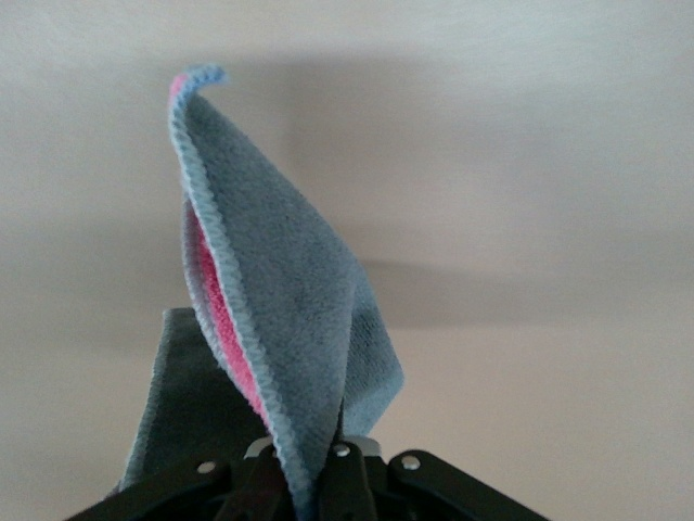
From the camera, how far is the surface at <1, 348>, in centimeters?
39.6 cm
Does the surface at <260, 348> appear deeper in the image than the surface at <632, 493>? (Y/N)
N
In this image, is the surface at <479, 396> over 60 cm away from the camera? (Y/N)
N
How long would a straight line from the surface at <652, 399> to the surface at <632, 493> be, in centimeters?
11.1 cm
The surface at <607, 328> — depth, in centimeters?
30.8 cm
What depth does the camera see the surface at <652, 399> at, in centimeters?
33.1 cm
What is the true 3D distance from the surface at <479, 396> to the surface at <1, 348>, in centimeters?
44.4 cm
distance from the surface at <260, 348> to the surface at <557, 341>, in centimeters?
28.1 cm
